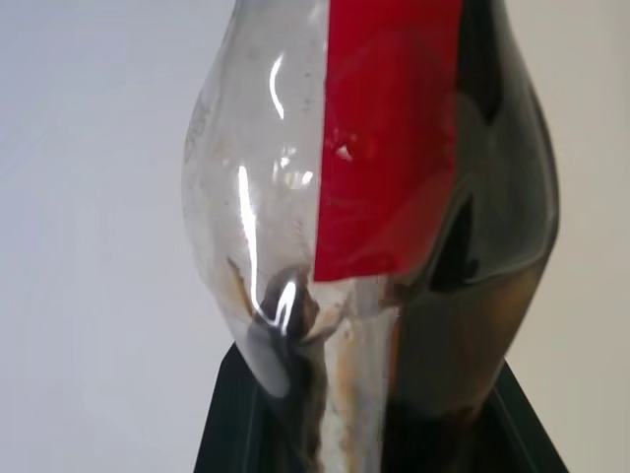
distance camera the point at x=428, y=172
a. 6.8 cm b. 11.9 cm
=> b.
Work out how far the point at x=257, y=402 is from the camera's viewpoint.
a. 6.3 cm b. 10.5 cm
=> a.
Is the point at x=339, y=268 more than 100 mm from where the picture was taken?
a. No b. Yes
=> a.
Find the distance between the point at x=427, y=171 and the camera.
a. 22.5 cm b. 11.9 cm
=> b.
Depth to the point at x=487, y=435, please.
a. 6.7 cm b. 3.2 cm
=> a.
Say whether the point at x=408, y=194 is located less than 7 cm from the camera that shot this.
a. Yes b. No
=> b.
